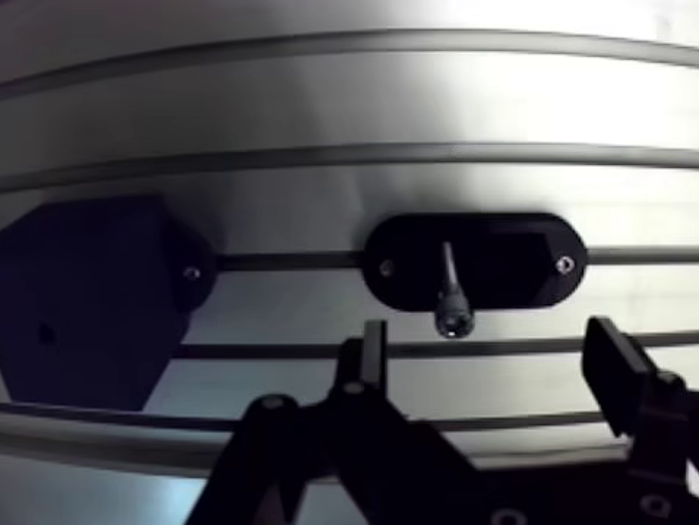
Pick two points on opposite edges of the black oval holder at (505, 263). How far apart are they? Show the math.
Physical size ≈ 10.5 cm
Edge pixels: (360, 263), (587, 260)
Apparent size = √((587 - 360)² + (263 - 260)²) = 227 px
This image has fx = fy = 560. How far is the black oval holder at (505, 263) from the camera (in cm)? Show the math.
Distance from the camera = focal length · physical size / apparent size = 560 · 10.5 / 227 = 25.9 cm
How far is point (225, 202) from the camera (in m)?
0.252
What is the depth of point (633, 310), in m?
0.273
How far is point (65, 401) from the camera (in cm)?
21.5
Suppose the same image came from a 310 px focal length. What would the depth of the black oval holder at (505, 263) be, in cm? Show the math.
Distance from the camera = focal length · physical size / apparent size = 310 · 10.5 / 227 = 14.3 cm
